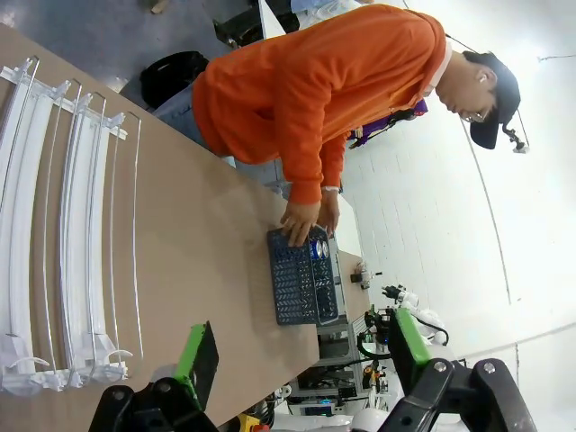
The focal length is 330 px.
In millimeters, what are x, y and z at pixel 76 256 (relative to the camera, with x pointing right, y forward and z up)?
(-271, 356, -44)

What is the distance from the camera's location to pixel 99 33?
4.635ft

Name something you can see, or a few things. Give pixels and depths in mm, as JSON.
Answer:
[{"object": "dispenser", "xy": [57, 226], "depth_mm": 338}]

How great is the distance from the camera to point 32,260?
29.6cm

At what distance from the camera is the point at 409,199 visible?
14.859 feet

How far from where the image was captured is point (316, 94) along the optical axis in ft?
2.063

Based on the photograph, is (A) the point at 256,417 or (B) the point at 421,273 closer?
(A) the point at 256,417

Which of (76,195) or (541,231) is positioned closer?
(76,195)

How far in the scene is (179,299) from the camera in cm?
54.2

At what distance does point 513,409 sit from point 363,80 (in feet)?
2.324

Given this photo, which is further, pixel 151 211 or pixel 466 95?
pixel 466 95

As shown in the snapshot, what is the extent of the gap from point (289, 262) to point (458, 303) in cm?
388.0

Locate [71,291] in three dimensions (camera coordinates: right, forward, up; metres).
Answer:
(-0.268, 0.337, -0.086)

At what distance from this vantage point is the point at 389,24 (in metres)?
0.583

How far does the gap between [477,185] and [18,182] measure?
4849 millimetres

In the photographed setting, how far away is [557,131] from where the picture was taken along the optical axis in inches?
129.80

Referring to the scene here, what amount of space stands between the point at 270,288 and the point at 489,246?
4.040 meters

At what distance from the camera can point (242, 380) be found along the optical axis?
65.5 cm
